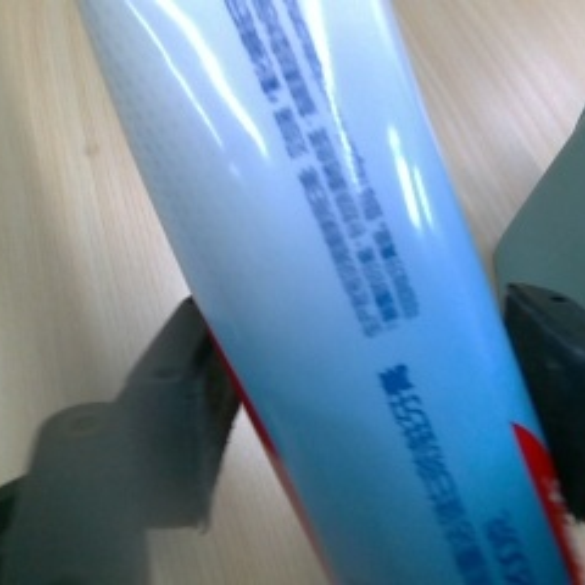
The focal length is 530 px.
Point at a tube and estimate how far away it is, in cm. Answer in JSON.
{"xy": [264, 91], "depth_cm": 6.4}
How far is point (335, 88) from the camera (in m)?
0.06
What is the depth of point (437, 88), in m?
0.26
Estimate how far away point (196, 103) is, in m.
0.07
